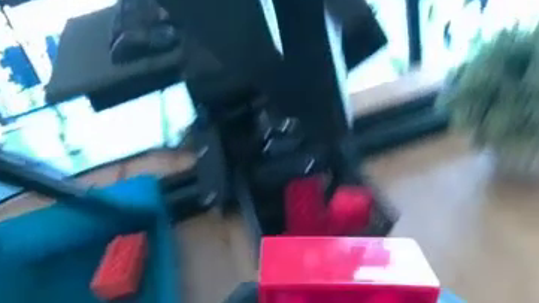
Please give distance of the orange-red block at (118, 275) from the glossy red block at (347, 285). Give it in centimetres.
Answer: Best guess: 39.4 centimetres.
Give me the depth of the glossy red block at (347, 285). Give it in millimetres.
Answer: Maybe 82 millimetres.
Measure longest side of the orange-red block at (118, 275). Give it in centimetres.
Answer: I'd guess 7.1 centimetres.
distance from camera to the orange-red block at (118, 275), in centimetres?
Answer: Approximately 43.8 centimetres.
